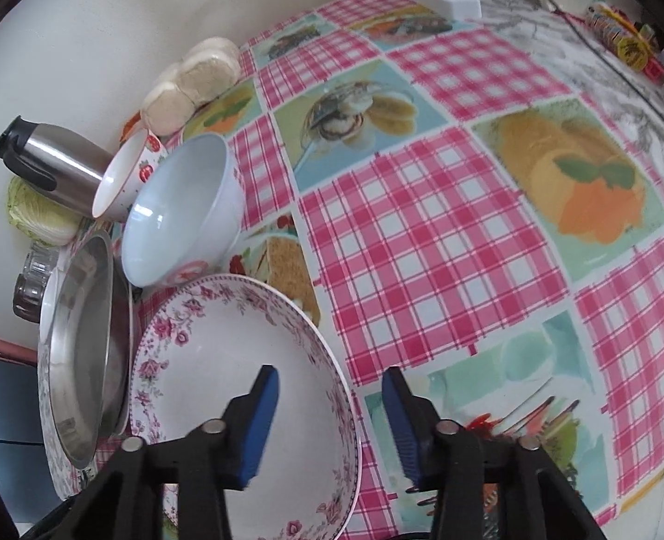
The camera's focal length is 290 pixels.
<question>From the camera, how far is point (537, 479)?
[A] 4.4 cm
[B] 34.4 cm
[C] 17.3 cm
[D] 8.7 cm</question>
<answer>[A]</answer>
<question>From the camera, how far is point (118, 426)?
[A] 1.6 cm
[B] 15.0 cm
[C] 3.4 cm
[D] 7.1 cm</question>
<answer>[B]</answer>
<question>From the camera, how far is point (453, 149)?
[A] 7.9 cm
[B] 15.4 cm</question>
<answer>[B]</answer>
<question>From the camera, how far is point (299, 118)?
[A] 21.8 cm
[B] 7.7 cm
[C] 12.9 cm</question>
<answer>[A]</answer>
<question>From the camera, how far is point (193, 72)?
[A] 13.8 cm
[B] 25.6 cm
[C] 88.4 cm
[D] 47.6 cm</question>
<answer>[B]</answer>
